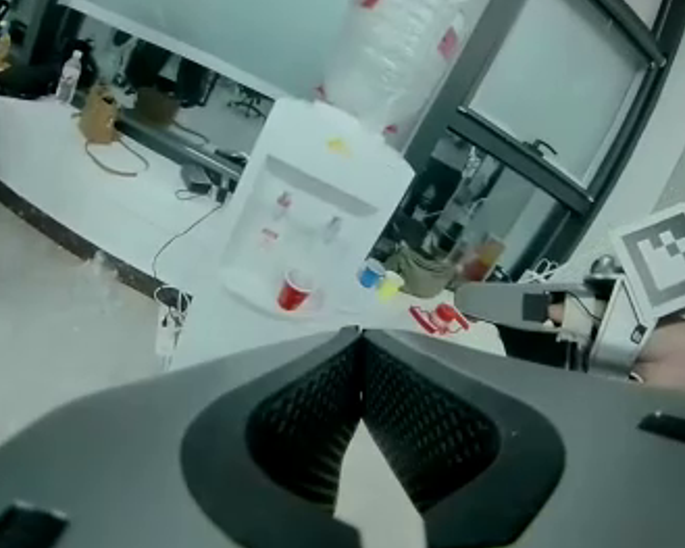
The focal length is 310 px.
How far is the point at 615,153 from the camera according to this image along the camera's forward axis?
3.681 ft

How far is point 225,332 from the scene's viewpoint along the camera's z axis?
2.569ft

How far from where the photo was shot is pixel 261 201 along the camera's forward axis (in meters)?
0.62

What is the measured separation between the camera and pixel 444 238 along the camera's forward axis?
1575 millimetres

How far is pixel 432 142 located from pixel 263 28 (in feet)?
2.60

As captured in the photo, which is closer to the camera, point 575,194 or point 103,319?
point 103,319

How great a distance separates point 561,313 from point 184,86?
4.979 feet

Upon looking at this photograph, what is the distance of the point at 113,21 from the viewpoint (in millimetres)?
855

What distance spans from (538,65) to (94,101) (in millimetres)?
1768

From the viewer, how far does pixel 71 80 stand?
34.95 inches

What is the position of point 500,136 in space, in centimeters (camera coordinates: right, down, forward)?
(64.5, -52.7, 108.9)

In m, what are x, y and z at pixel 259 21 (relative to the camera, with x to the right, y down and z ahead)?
(-0.330, -0.916, 0.902)

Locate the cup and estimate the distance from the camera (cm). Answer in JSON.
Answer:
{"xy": [296, 294], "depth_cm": 69.3}

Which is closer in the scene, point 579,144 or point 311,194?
point 311,194

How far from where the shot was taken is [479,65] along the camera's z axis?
933 millimetres

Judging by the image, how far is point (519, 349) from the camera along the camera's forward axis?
0.807ft

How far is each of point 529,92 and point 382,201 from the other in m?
1.02

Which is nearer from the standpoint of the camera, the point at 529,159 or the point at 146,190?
the point at 146,190
